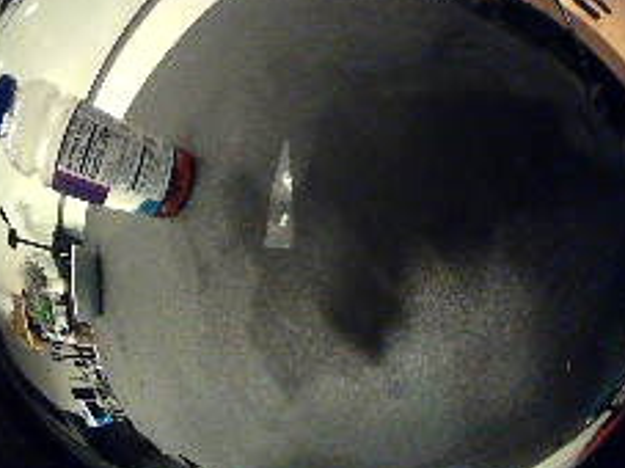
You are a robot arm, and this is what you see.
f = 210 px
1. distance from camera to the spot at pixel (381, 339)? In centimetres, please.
9.2 centimetres
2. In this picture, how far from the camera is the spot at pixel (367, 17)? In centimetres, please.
9.9 centimetres
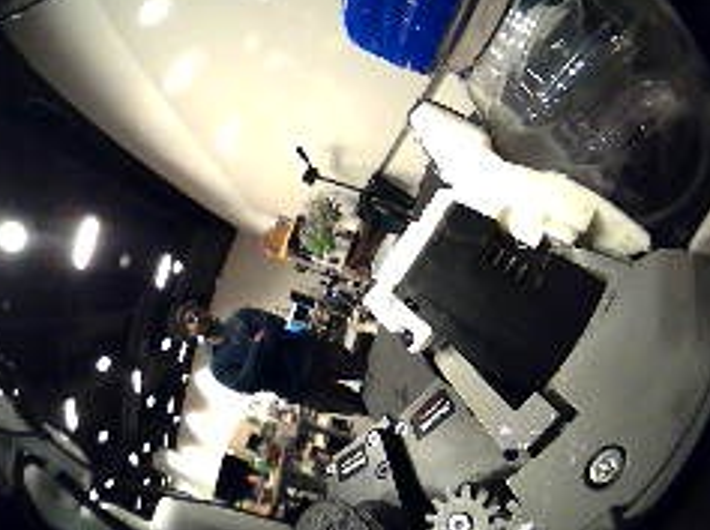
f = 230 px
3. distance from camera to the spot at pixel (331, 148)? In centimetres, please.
107.2 centimetres
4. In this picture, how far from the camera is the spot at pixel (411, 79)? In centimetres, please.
54.4 centimetres
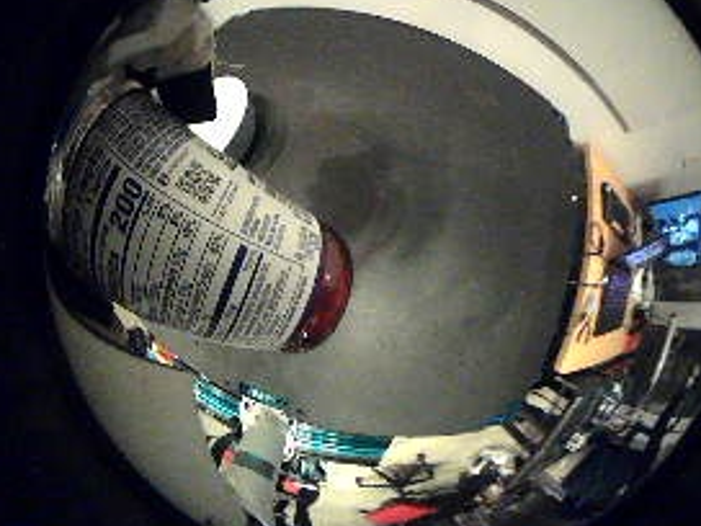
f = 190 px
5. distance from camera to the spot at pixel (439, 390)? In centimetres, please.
29.2 centimetres
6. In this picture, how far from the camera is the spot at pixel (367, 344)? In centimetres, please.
29.1 centimetres
